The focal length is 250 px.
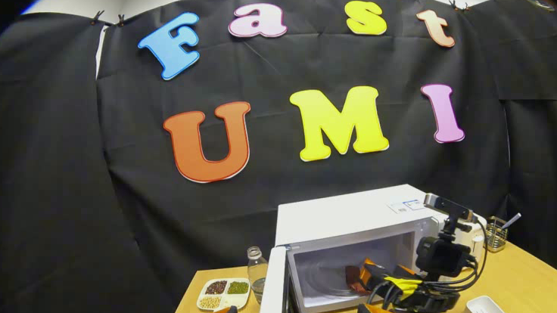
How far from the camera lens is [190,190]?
0.779 metres

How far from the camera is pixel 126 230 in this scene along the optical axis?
693mm

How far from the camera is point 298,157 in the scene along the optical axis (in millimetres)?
826

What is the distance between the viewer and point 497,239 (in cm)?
46.6

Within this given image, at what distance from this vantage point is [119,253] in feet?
2.097

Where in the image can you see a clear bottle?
[256,271]

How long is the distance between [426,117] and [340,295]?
0.808m

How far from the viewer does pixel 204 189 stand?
0.785 m

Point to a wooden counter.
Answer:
[539,292]

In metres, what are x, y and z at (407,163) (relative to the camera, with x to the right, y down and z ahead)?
(0.487, 0.012, 0.830)

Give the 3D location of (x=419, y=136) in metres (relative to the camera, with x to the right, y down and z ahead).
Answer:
(0.541, -0.115, 0.833)

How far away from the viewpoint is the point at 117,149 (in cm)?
73.8

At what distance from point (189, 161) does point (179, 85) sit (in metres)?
0.319

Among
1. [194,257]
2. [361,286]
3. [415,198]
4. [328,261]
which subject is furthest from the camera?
[194,257]

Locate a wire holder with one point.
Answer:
[496,233]

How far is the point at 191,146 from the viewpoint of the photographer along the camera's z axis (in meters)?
0.789

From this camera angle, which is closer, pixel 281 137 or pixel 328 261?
pixel 328 261

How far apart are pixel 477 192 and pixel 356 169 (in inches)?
24.00

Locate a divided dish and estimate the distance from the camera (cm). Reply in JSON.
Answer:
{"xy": [223, 292], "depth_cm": 55.9}

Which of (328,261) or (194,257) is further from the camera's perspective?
(194,257)

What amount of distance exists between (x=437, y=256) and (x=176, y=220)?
0.777 m
